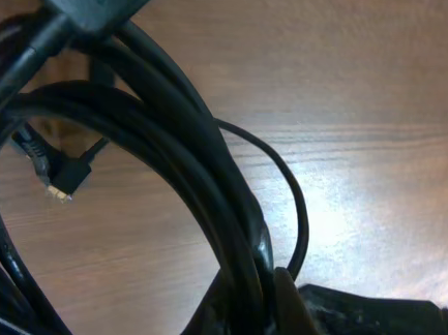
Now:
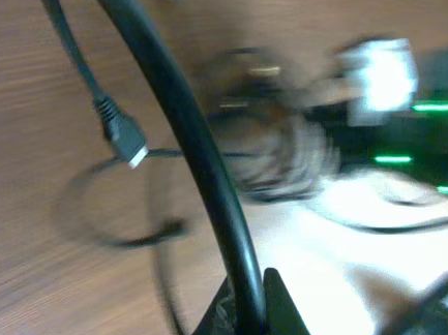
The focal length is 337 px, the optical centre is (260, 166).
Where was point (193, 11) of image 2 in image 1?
out of view
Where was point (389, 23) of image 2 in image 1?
out of view
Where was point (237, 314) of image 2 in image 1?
on the gripper
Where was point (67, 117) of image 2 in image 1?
out of view
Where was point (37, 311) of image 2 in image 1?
out of view
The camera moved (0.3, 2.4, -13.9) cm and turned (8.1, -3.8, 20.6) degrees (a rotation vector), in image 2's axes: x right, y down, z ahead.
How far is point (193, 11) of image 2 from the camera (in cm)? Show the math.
Same point in image 1: out of view, so can't triangulate
Depth by eye: about 37.0 cm
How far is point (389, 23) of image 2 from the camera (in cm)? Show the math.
Same point in image 1: out of view, so can't triangulate
Depth by eye: about 50.6 cm
